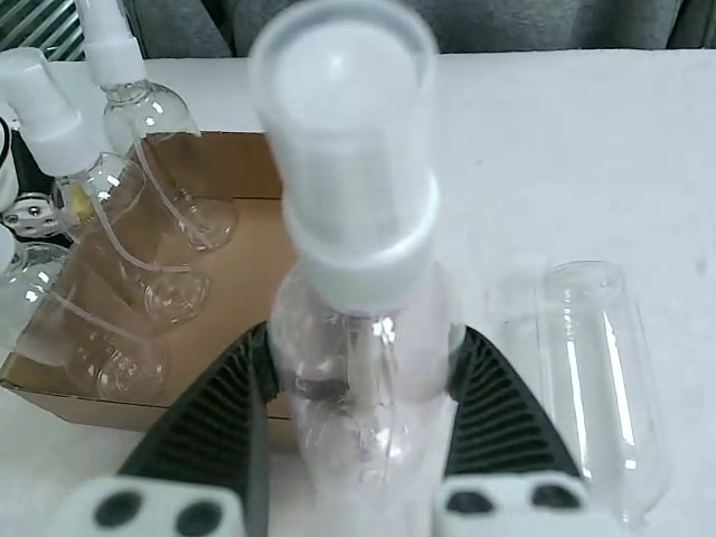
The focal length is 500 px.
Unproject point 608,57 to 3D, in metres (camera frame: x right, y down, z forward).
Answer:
(0.180, -0.162, 0.387)

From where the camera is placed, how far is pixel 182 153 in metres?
0.279

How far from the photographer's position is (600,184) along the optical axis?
0.314 metres

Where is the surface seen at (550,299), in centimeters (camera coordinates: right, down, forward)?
(9.5, 1.6, 26.8)

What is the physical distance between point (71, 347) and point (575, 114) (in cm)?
33.6

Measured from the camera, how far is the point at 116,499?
0.071m

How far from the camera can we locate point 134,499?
72mm

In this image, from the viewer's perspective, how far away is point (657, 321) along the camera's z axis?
0.255 m

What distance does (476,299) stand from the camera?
272 mm

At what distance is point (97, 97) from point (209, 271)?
0.229 m

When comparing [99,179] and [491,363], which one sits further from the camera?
[99,179]

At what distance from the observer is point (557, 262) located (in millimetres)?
282

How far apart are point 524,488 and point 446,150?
0.963 ft

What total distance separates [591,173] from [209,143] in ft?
0.776

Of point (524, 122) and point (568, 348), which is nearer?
point (568, 348)

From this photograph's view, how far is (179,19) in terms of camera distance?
45.1cm

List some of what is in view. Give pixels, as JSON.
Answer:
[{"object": "clear uncapped vessel", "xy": [593, 370]}]

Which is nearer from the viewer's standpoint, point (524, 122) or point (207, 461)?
point (207, 461)
